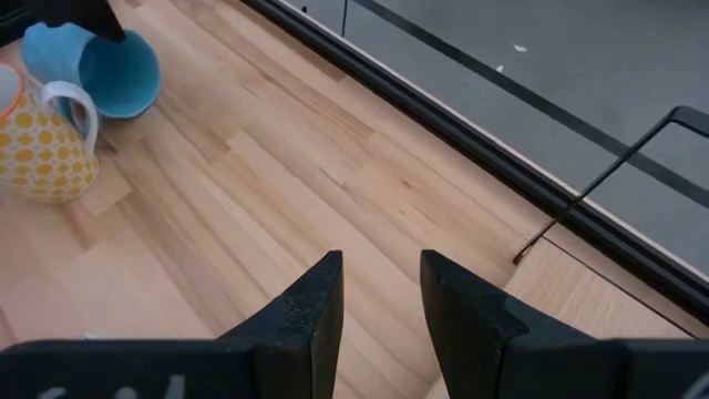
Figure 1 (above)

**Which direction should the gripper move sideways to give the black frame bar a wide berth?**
left

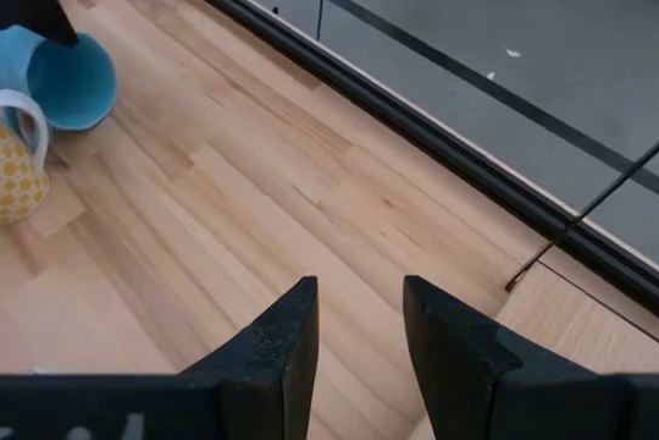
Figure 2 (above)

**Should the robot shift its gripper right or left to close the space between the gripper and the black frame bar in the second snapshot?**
right

